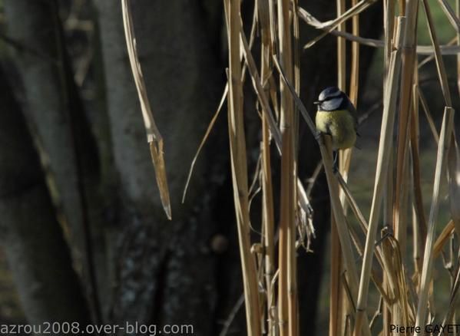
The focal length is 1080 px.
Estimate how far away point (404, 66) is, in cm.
103.9
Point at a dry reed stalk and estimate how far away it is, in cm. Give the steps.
Position in the image: (432, 217)
Edges: (418, 326), (448, 108)
Span in the image = √((448 − 418)² + (326 − 108)²) = 220 px
Real span ≈ 21.6 cm
Distance from the camera = focal length × real span ÷ span in the image = 1080 × 21.6 ÷ 220 = 106.0 cm
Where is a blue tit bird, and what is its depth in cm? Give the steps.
Position in the image: (337, 119)
Edges: (329, 87), (335, 167)
Span in the image = √((335 − 329)² + (167 − 87)²) = 80 px
Real span ≈ 8.8 cm
Distance from the camera = focal length × real span ÷ span in the image = 1080 × 8.8 ÷ 80 = 118.8 cm
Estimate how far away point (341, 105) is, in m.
1.163
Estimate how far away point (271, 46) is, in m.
1.139
